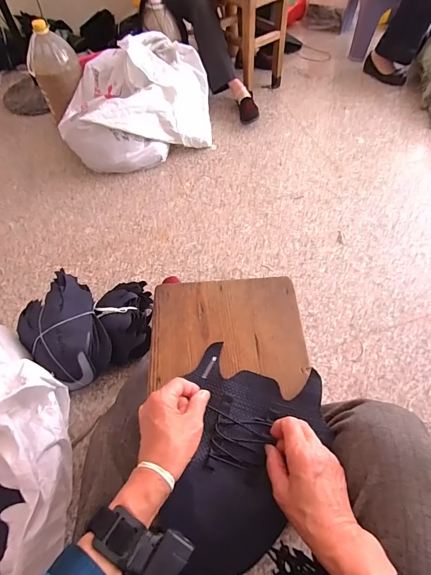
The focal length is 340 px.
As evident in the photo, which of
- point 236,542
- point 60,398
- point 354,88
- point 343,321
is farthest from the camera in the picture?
point 354,88

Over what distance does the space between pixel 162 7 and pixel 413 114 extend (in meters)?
1.158

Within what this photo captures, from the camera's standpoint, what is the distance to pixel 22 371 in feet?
2.203

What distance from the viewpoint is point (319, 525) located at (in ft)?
1.026

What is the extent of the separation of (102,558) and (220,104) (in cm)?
171.4

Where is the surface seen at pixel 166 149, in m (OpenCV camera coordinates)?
(-0.198, -0.558, 1.356)

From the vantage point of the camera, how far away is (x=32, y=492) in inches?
22.94

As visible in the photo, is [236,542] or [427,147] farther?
[427,147]

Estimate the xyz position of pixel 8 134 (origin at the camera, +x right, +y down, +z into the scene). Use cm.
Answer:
(-91.9, -68.1, 149.4)

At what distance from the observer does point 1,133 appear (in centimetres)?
149.7

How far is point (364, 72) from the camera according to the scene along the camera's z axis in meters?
1.701

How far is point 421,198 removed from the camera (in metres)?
1.206

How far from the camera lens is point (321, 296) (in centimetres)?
100.8

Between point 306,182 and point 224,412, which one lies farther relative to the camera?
point 306,182

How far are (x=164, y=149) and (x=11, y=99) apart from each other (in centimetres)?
90.6

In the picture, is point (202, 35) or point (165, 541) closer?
point (165, 541)

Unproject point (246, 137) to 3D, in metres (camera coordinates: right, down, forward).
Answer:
(0.132, -0.646, 1.451)

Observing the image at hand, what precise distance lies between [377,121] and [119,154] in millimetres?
1113

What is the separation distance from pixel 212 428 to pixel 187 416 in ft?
0.203

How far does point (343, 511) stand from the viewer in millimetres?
324

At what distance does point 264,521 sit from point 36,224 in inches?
47.09

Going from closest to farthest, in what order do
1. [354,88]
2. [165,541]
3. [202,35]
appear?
[165,541] → [202,35] → [354,88]

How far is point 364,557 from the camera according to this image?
292mm
